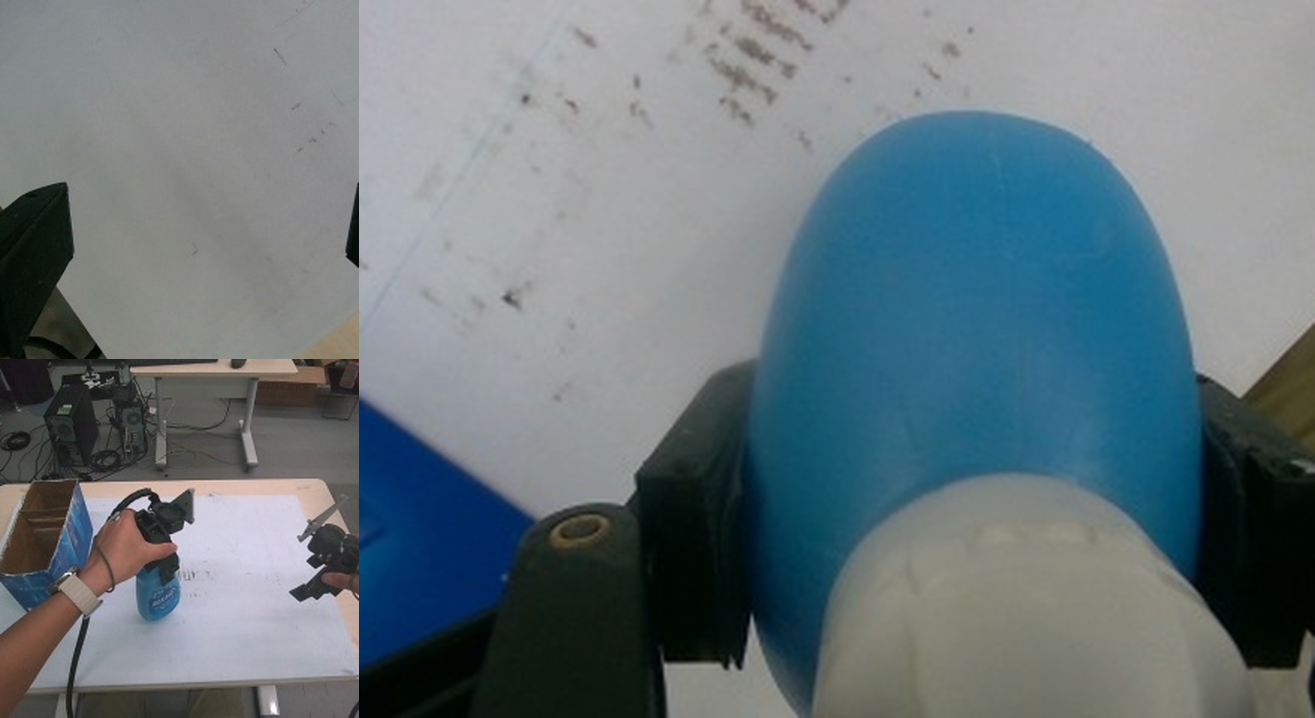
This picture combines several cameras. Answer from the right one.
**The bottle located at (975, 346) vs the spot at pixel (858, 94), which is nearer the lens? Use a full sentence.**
Of the two, the bottle located at (975, 346) and the spot at pixel (858, 94), the one nearest the camera is the bottle located at (975, 346).

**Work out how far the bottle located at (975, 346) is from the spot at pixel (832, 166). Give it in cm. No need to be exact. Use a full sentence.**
As the crow flies, the bottle located at (975, 346) to the spot at pixel (832, 166) is 19 cm.

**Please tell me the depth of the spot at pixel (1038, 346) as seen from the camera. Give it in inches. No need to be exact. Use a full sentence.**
Along the camera's viewing axis, the spot at pixel (1038, 346) is 3 in out.

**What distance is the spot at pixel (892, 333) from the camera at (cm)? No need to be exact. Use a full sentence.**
The z-distance from the camera to the spot at pixel (892, 333) is 8 cm.

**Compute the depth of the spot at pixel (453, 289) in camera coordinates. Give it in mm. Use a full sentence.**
The spot at pixel (453, 289) lies at roughly 270 mm from the camera.

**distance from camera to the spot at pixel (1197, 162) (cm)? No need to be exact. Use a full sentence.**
From the viewpoint of this photo, the spot at pixel (1197, 162) is 24 cm away.

